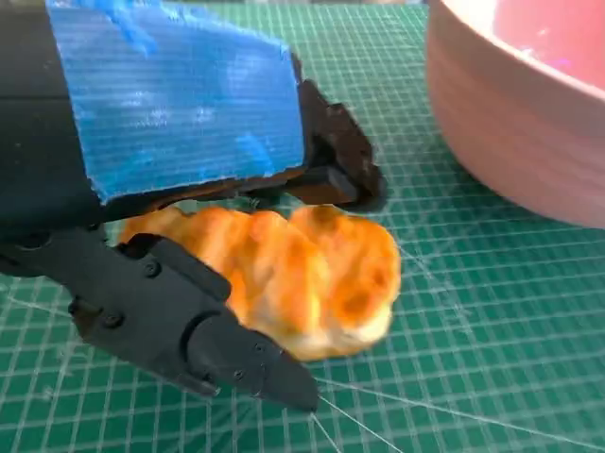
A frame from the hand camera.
the point at (81, 428) distance from viewpoint: 5.3 inches
the point at (386, 152) distance from viewpoint: 9.3 inches
the point at (587, 437) distance from viewpoint: 5.7 inches
the point at (108, 416) distance from viewpoint: 5.4 inches
the point at (552, 426) distance from viewpoint: 5.7 inches
the point at (509, 253) distance from viewpoint: 7.7 inches
the point at (34, 334) z distance from camera: 6.1 inches
the point at (386, 152) ↔ the point at (587, 437) distance: 6.7 inches
